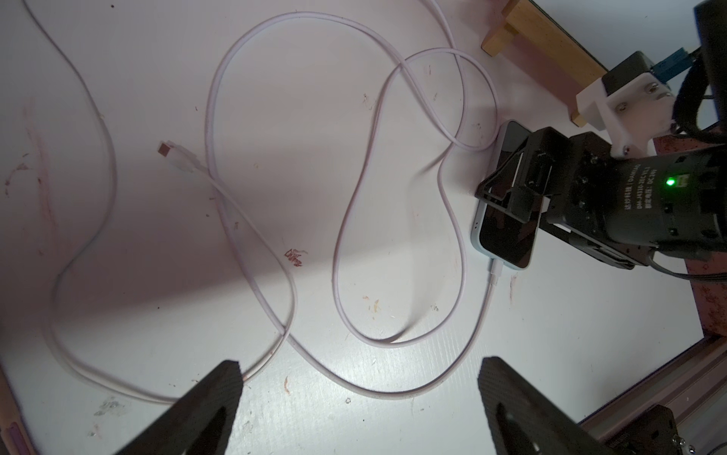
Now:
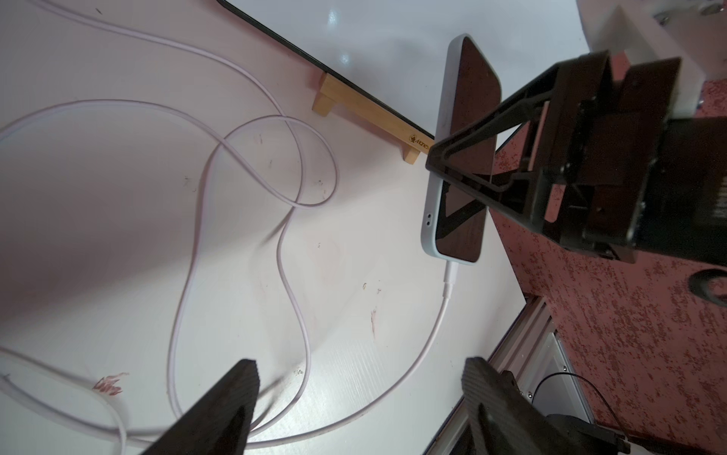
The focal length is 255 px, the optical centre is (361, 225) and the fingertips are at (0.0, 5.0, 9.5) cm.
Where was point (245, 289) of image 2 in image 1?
[401, 212]
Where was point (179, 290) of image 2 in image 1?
[349, 196]
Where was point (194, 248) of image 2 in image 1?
[365, 161]
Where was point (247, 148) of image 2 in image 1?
[418, 76]
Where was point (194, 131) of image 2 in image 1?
[378, 51]
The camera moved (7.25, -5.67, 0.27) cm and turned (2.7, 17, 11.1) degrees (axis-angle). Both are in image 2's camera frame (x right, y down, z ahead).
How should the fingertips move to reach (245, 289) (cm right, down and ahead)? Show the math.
In image 1: (401, 212)
Lens distortion: small
With the camera's turn undone = (401, 212) rotated by (-2.7, -17, -11.1) degrees = (323, 224)
Disparity in x = 323 − 245 = 78 px
Pixels from centre = 323 − 361 = -38 px
Depth = (focal length × move right − pixels from centre × move ahead) / disparity = (255 × 7.25 − (-38) × 0.27) / 78 = (1848.75 − (-10.26)) / 78 = 1859.01 / 78 = 23.8 cm
Right of the camera ≈ -10.8 cm
Down from the camera ≈ 5.6 cm
From the fingertips = (right, down, depth) − fingertips = (-10.8, 5.6, 23.8) − (0.0, 5.0, 9.5) = (-10.8, 0.6, 14.3) cm
Between the fingers? no
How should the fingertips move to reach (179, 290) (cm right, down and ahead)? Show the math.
In image 1: (349, 196)
Lens distortion: small
With the camera's turn undone = (349, 196) rotated by (-2.7, -17, -11.1) degrees = (266, 217)
Disparity in x = 266 − 179 = 87 px
Pixels from centre = 266 − 361 = -95 px
Depth = (focal length × move right − pixels from centre × move ahead) / disparity = (255 × 7.25 − (-95) × 0.27) / 87 = (1848.75 − (-25.65)) / 87 = 1874.4 / 87 = 21.5 cm
Right of the camera ≈ -15.3 cm
Down from the camera ≈ 5.2 cm
From the fingertips = (right, down, depth) − fingertips = (-15.3, 5.2, 21.5) − (0.0, 5.0, 9.5) = (-15.3, 0.2, 12.0) cm
Between the fingers? no
